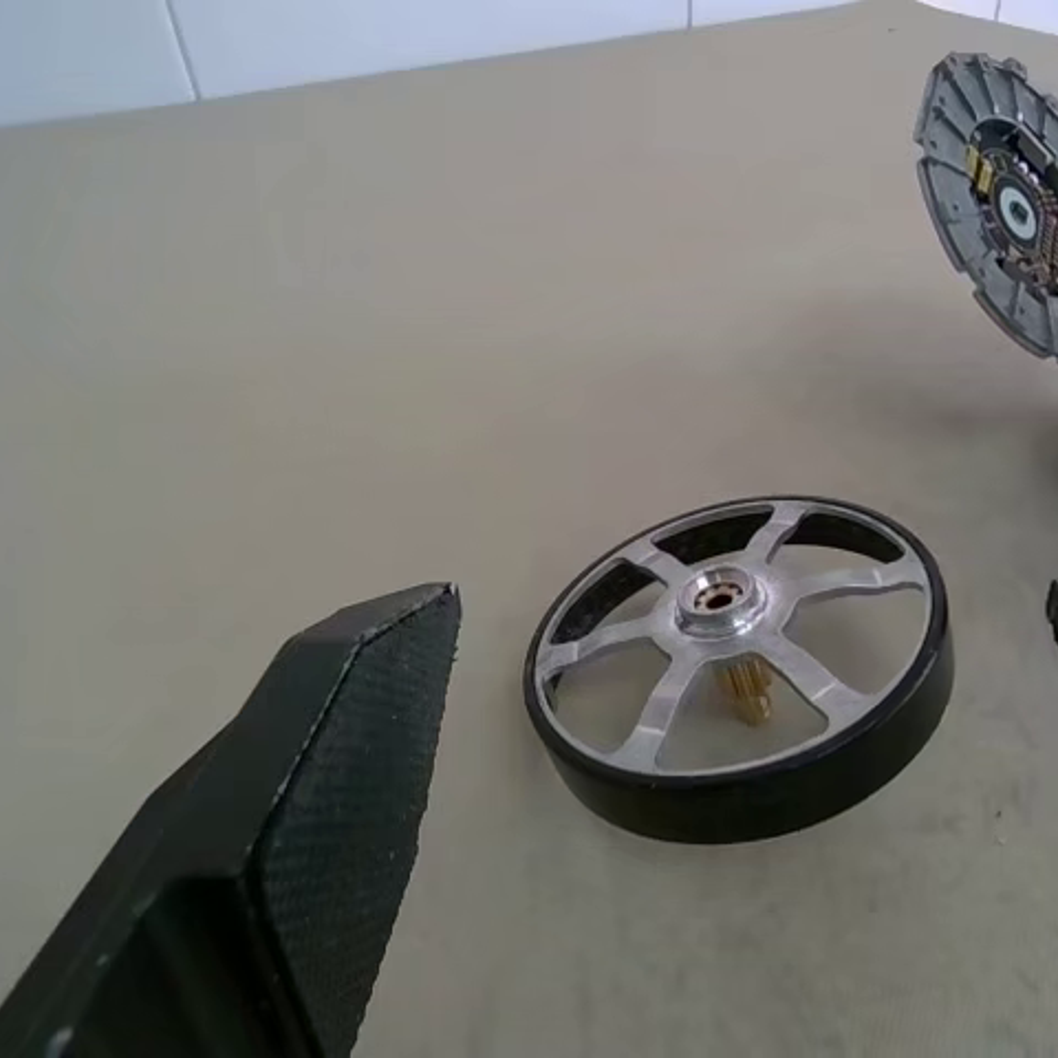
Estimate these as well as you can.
> how wide would u say the wheel at (717,618) is
Measure in centimetres.
7.6
> So how far is the wheel at (717,618) from the lid at (1017,199) in centimetres?
15.2
> I want the one farther from the camera, the lid at (1017,199) or the wheel at (717,618).
lid
